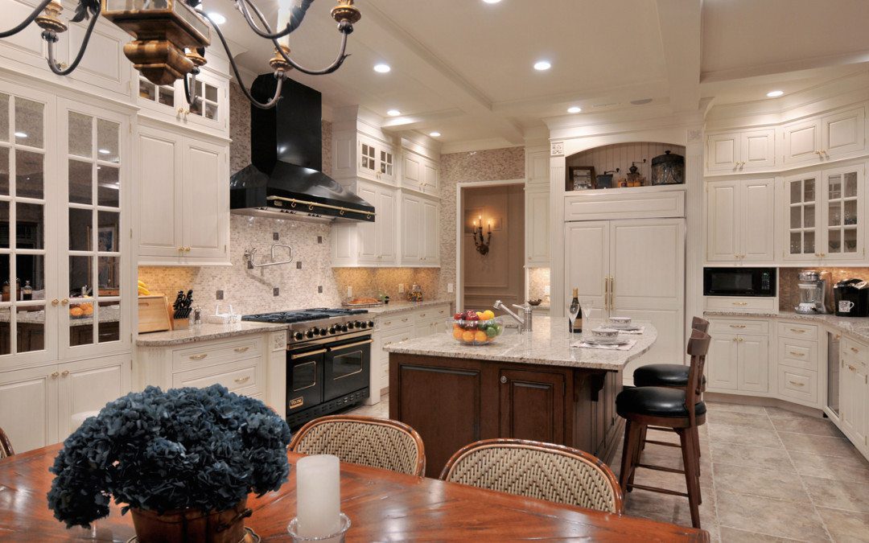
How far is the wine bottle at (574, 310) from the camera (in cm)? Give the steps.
Opposite edges: (575, 288), (575, 333)
True size ≈ 30.0 cm
Size in the image = 333 − 288 = 45 px
Focal length ≈ 540 px
Distance = focal length × true size / size in the image = 540 × 30.0 / 45 = 360.0 cm
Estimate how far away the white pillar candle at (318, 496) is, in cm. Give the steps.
Opposite edges: (317, 454), (319, 538)
True size ≈ 14.5 cm
Size in the image = √((319 − 317)² + (538 − 454)²) = 84 px
Distance = focal length × true size / size in the image = 540 × 14.5 / 84 = 93.2 cm
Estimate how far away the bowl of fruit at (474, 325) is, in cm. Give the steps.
Opposite edges: (452, 327), (502, 327)
True size ≈ 28.2 cm
Size in the image = 502 − 452 = 50 px
Distance = focal length × true size / size in the image = 540 × 28.2 / 50 = 304.6 cm
